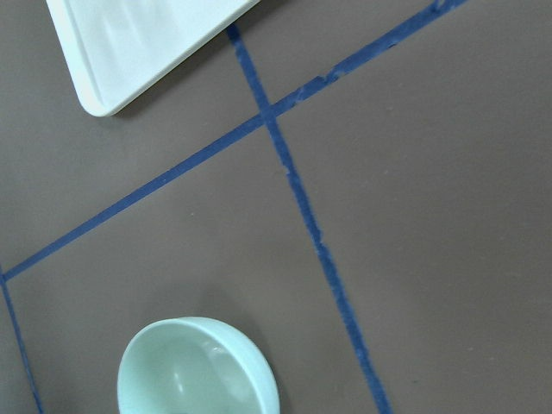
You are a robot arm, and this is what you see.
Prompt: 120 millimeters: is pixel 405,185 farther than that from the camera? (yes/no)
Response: Yes

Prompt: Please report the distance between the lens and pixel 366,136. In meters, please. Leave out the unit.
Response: 0.270

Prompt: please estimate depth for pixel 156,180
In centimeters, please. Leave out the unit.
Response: 35.7

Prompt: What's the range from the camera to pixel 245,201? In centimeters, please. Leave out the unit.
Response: 31.7

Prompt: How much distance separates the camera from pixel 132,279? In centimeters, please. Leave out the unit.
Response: 37.7

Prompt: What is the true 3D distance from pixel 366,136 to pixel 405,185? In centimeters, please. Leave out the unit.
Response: 4.2

